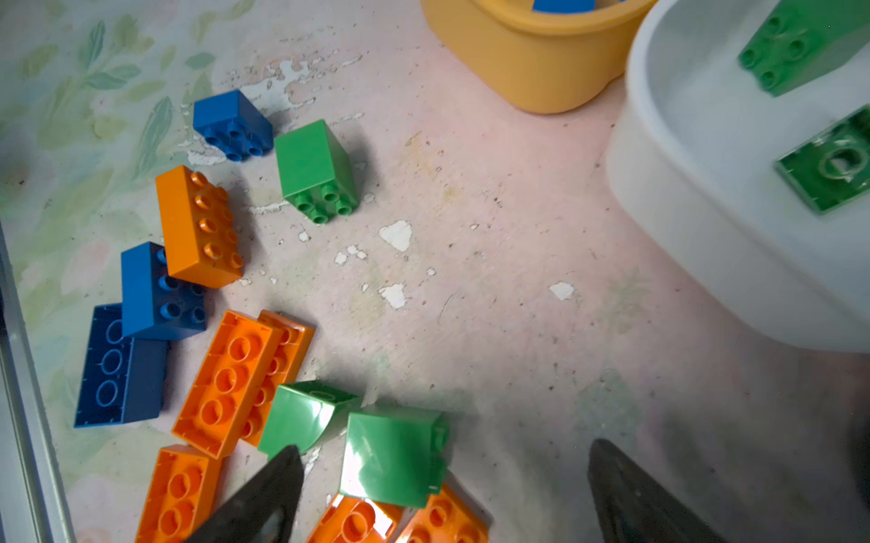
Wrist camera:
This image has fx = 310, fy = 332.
Which is safer from a crop that removes the top part of the photo, the green lego at column 315, row 170 or the blue brick at column 164, row 310?
The blue brick
If this image were mirrored left-to-right, would the green lego at column 315, row 170 then be to the left or right of the blue brick at column 164, row 310?
Left
Suppose a hand presses on the camera-view right side of the orange brick at column 200, row 240 and shoves it sideways; will the orange brick at column 200, row 240 go toward the gripper or away from the gripper?
Away from the gripper
If this picture were projected onto a translucent screen, which side would the blue brick at column 164, row 310 be on for someone watching from behind it: left or right?
Right
